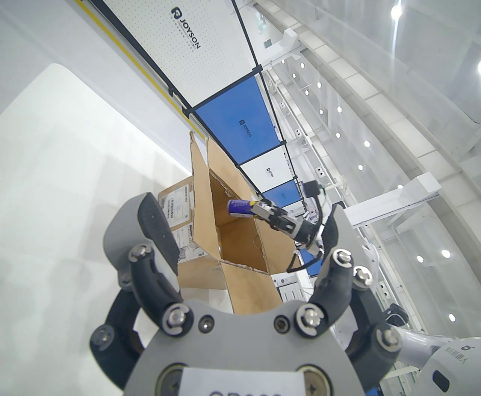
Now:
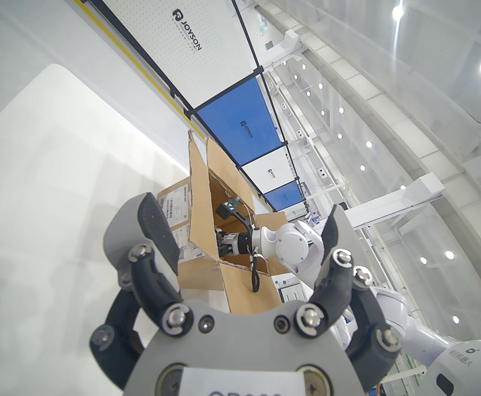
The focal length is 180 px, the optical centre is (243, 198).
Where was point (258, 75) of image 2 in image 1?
[257, 74]
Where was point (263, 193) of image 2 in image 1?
[262, 192]
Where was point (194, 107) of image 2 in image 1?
[192, 105]
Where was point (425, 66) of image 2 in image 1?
[424, 66]
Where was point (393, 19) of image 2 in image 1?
[392, 18]
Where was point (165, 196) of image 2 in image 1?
[166, 196]
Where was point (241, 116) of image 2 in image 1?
[239, 115]
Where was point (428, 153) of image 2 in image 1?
[425, 152]
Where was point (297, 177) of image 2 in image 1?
[295, 176]
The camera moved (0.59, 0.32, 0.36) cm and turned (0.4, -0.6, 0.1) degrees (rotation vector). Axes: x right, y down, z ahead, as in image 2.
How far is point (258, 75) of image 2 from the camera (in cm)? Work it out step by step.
Match in image 1: (257, 74)
Lens distortion: small
Without the rotation = (257, 74) rotated by (-0.4, 0.6, -0.1) degrees = (259, 76)
Shift in x = 259 - 258 = 1 px, too small to triangulate
Depth ≈ 224.4 cm
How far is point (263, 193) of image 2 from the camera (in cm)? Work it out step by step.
Match in image 1: (262, 192)
Lens distortion: small
Without the rotation = (262, 192) rotated by (-0.4, 0.6, -0.1) degrees = (264, 193)
Shift in x = 264 - 263 = 1 px, too small to triangulate
Depth ≈ 436.5 cm
